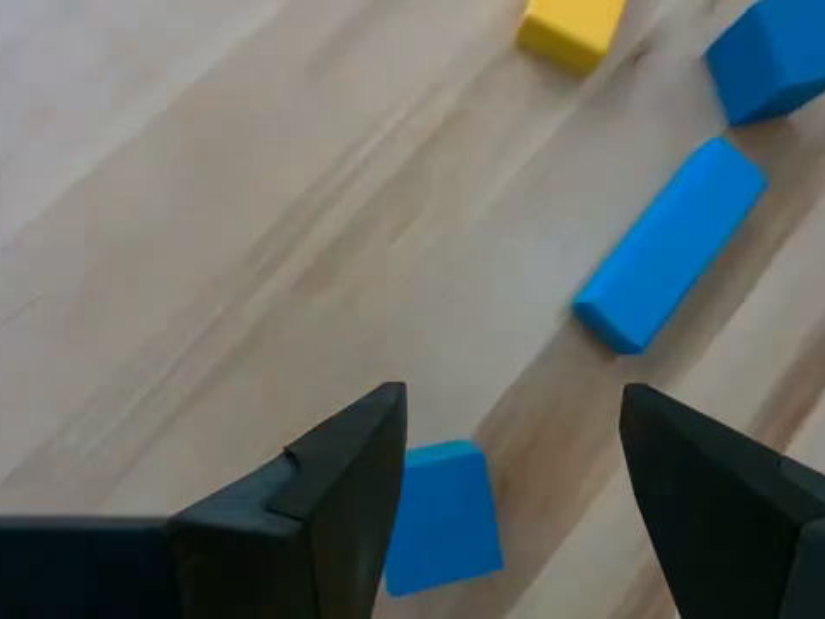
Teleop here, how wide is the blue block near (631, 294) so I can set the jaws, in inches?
1.0 in
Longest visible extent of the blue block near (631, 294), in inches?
3.0 in
